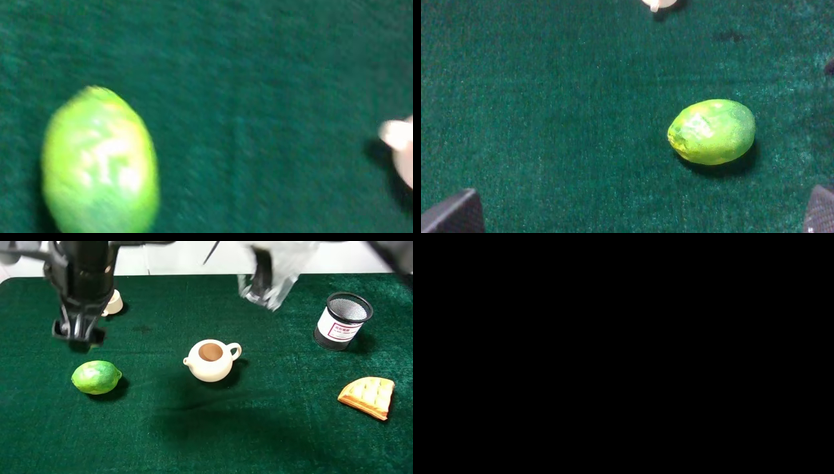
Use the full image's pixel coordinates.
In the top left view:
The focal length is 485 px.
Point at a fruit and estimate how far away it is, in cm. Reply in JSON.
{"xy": [99, 170], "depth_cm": 22.8}
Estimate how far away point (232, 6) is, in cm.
31.4
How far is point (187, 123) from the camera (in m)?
0.304
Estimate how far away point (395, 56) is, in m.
0.336
